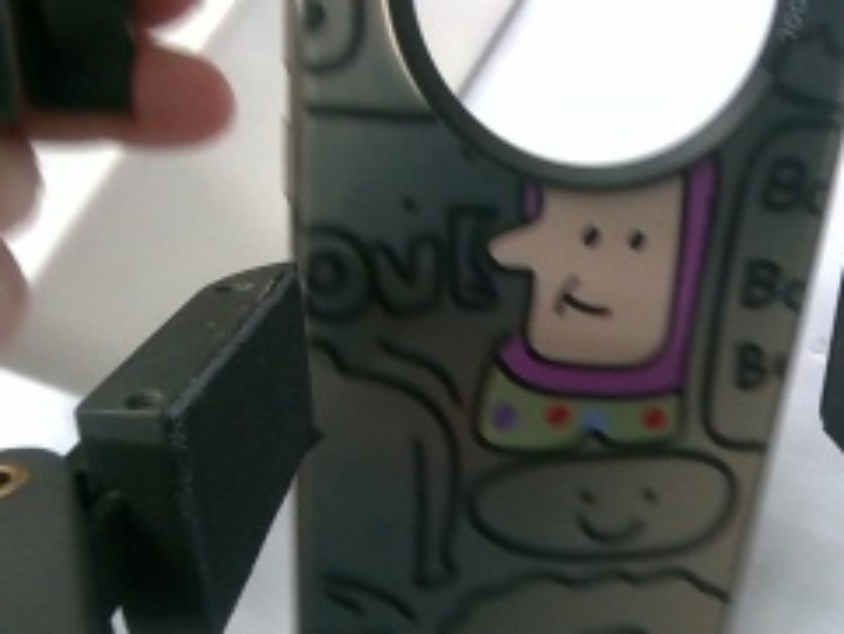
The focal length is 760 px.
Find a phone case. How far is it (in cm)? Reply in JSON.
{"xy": [534, 474], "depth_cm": 12.3}
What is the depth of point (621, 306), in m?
0.114
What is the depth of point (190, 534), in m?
0.074
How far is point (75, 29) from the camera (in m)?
0.107
